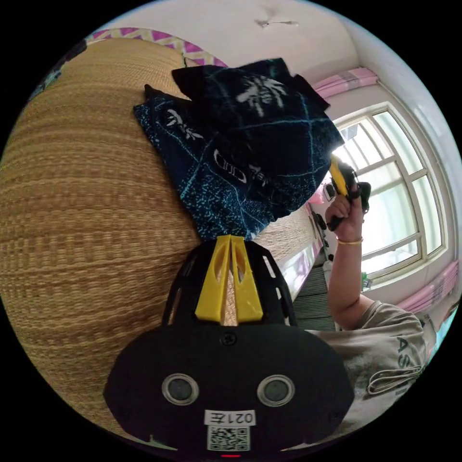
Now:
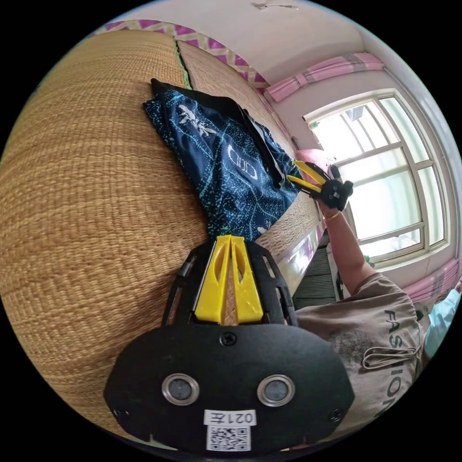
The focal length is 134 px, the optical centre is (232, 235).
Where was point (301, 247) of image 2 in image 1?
[297, 261]
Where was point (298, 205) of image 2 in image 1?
[293, 219]
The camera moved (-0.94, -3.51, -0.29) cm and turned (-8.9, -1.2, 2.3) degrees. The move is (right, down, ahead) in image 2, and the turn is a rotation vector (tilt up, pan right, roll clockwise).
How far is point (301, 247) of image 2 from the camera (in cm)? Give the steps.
Match in image 1: (297, 261)
Lens distortion: too large to triangulate
Depth by eye ≈ 48.8 cm
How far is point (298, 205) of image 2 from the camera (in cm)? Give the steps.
Match in image 1: (293, 219)
Lens distortion: too large to triangulate
Depth by eye ≈ 56.3 cm
